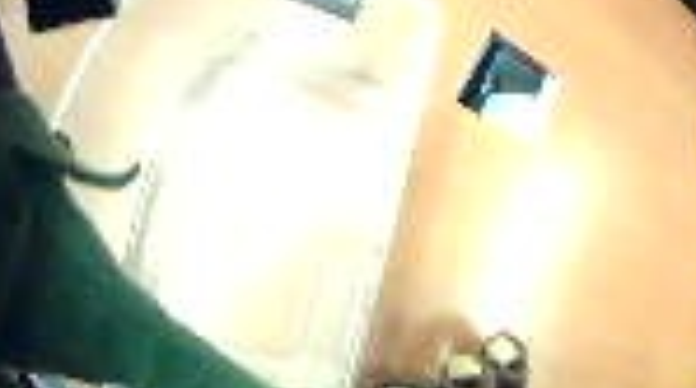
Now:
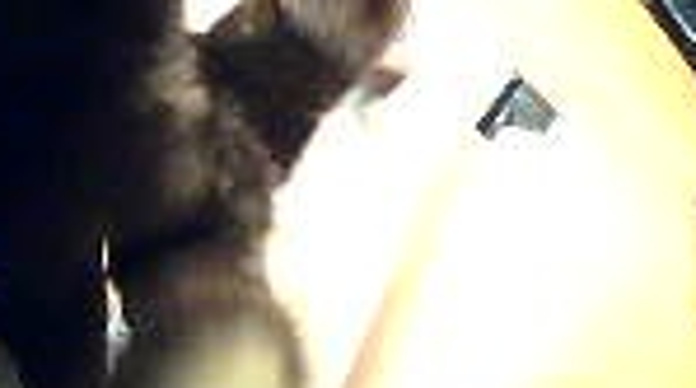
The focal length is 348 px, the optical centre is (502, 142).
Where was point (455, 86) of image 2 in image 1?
[430, 61]
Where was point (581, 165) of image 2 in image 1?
[580, 122]
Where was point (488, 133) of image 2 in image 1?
[473, 104]
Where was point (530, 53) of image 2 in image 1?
[507, 12]
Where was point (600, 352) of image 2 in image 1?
[627, 316]
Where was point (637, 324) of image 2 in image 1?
[661, 280]
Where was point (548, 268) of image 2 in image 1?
[560, 238]
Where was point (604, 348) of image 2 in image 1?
[631, 310]
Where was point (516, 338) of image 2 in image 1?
[536, 317]
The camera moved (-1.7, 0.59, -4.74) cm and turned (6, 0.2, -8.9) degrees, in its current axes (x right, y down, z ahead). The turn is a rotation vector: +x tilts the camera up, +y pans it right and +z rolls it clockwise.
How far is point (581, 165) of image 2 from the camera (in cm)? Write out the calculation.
In image 1: (580, 122)
Lens distortion: small
With the camera's turn undone = (580, 122) rotated by (-6, -0.2, 8.9) degrees = (578, 171)
Parallax in y = 171 − 165 = 6 px, too small to triangulate
Depth by eye ≈ 66.7 cm
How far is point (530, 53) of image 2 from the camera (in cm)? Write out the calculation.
In image 1: (507, 12)
Lens distortion: small
With the camera's turn undone = (507, 12) rotated by (-6, -0.2, 8.9) degrees = (522, 54)
Parallax in x = 522 − 530 = -8 px, too small to triangulate
Depth by eye ≈ 68.3 cm
